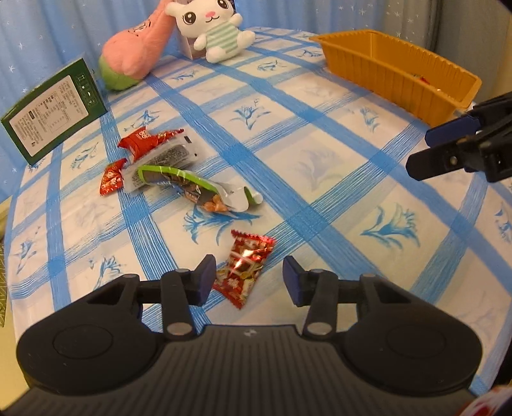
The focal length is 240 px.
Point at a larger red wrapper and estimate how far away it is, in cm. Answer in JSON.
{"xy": [235, 280], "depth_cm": 16.2}
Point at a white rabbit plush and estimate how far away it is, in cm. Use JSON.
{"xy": [208, 20], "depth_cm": 37.2}
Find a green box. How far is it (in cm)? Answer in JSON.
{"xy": [66, 101], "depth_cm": 31.7}
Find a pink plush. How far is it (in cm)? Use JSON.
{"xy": [130, 54], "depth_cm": 37.3}
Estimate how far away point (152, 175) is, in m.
0.21
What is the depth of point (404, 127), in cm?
25.9
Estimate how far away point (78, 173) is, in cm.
27.8
